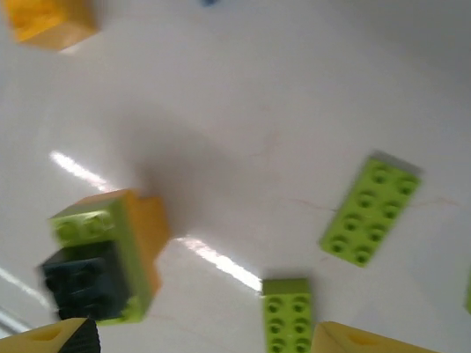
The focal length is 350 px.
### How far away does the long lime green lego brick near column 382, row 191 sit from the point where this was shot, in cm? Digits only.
20.1

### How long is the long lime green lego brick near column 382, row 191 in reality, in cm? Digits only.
6.2

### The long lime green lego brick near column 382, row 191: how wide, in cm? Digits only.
3.1

